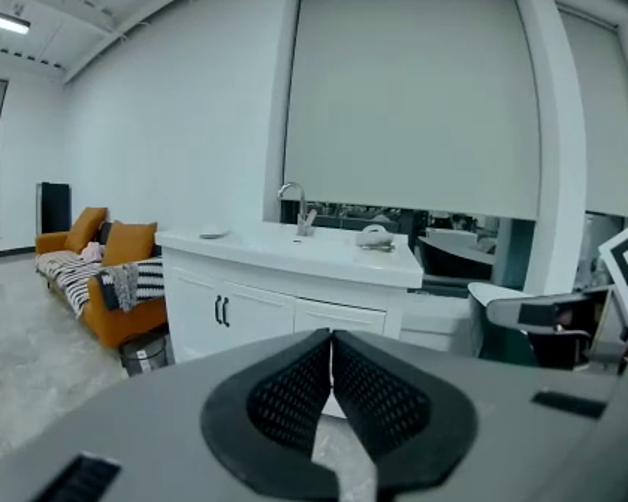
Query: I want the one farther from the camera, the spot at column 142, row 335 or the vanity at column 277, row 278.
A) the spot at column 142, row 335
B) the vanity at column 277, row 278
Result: A)
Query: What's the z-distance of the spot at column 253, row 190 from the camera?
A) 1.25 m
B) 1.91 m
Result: A)
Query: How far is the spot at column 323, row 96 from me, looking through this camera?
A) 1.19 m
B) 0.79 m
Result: A)
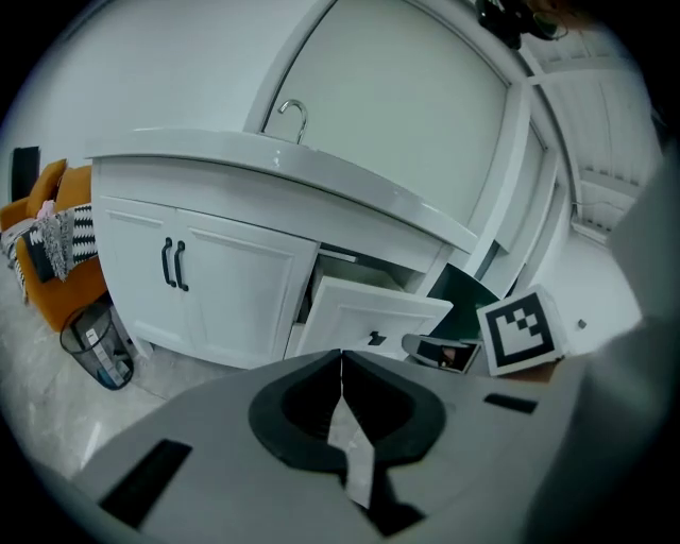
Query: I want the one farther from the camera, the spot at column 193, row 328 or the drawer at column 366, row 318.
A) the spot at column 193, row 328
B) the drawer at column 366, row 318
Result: A)
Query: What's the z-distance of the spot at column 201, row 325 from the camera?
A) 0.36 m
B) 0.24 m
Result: A)
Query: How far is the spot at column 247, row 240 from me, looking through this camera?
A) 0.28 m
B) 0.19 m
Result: A)
